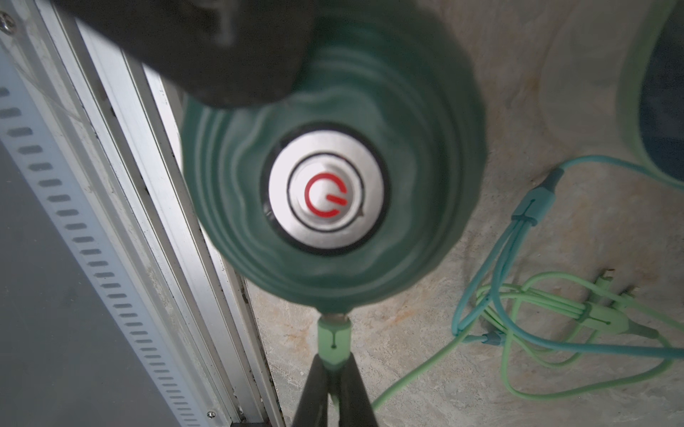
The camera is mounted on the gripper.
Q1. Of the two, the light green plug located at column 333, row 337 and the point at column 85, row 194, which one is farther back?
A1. point at column 85, row 194

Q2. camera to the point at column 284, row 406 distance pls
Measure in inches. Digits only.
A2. 11.1

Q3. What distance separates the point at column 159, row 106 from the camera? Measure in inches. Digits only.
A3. 6.1

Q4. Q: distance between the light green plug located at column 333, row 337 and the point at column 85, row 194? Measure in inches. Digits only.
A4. 8.7

